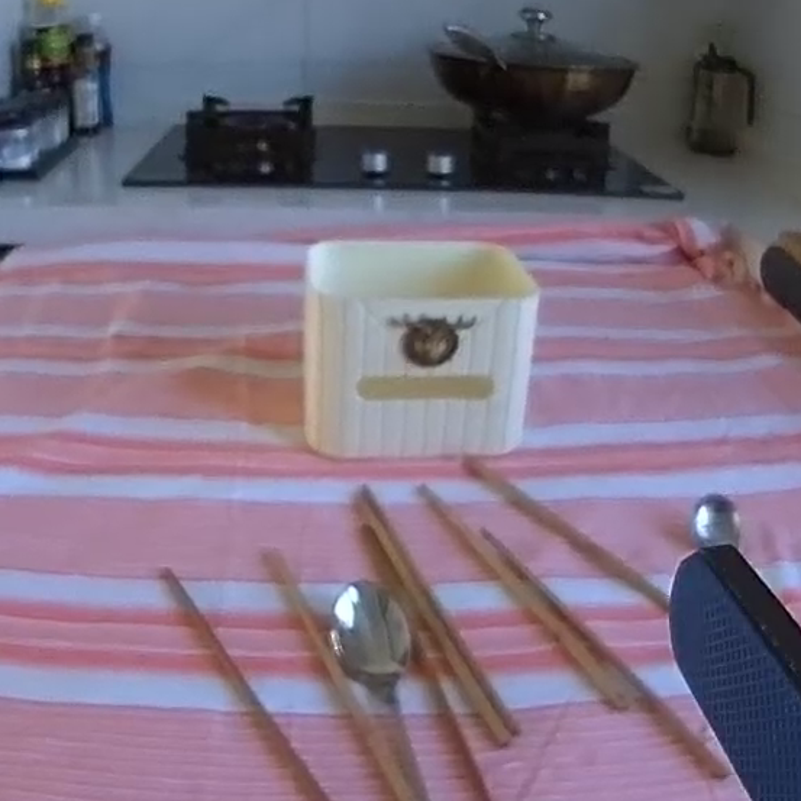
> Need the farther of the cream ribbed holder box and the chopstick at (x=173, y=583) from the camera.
The cream ribbed holder box is further.
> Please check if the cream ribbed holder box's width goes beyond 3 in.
yes
